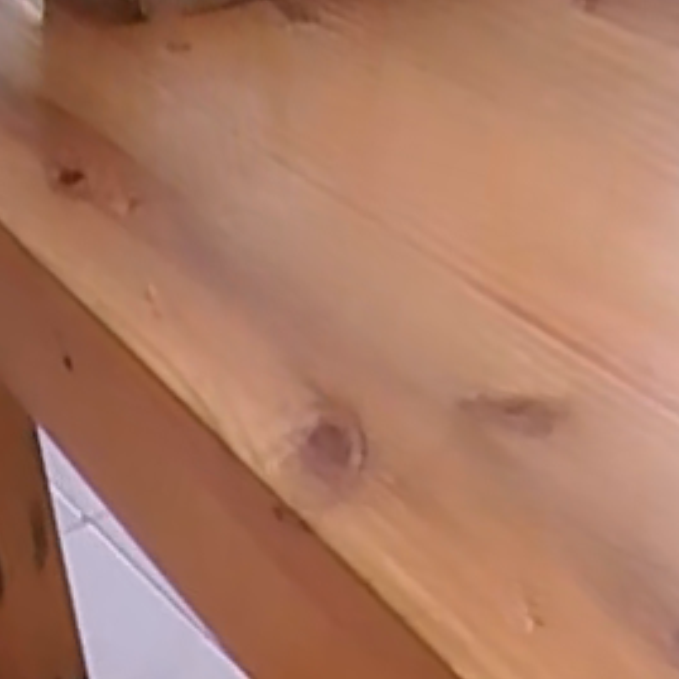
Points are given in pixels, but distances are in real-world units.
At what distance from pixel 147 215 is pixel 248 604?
121 millimetres

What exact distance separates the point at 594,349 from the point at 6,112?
0.239m

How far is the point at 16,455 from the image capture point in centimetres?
70.7

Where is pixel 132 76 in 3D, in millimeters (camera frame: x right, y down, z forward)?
(-73, -93, 501)

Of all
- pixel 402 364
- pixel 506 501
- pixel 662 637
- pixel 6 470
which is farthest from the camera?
pixel 6 470

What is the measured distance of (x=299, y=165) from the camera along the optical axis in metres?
0.422

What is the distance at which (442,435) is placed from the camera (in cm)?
29.2

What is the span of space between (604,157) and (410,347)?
0.421 ft

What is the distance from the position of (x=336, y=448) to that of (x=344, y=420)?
0.034 feet

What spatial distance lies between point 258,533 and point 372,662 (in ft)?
0.140

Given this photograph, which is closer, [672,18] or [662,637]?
[662,637]

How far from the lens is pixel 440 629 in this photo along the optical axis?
24.1 cm

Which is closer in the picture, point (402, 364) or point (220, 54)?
point (402, 364)

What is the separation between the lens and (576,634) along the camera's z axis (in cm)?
23.9

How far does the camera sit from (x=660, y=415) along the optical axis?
0.296 metres

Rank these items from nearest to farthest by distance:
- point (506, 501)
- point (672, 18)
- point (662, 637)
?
point (662, 637) < point (506, 501) < point (672, 18)

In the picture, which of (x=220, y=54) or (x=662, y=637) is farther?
(x=220, y=54)

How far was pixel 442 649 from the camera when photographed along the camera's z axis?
23.7 centimetres

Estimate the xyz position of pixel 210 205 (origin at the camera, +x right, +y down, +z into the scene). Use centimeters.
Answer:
(-3.7, -3.8, 40.3)

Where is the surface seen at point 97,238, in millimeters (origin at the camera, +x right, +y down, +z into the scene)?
(-66, -28, 388)

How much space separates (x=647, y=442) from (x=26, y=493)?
477 mm

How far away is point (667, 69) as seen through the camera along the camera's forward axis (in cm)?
46.9

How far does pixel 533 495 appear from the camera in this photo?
0.896 feet
